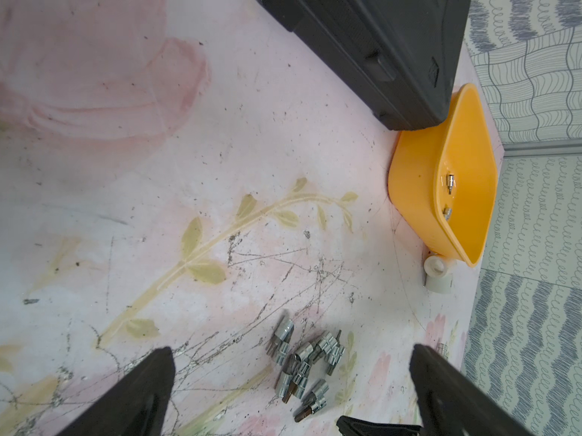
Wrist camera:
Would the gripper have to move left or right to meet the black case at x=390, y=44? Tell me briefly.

Right, I think.

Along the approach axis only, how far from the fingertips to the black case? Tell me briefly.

159mm in the pointing direction.

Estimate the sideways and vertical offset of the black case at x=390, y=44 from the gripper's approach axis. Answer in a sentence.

Shift 73mm to the right and 112mm up.

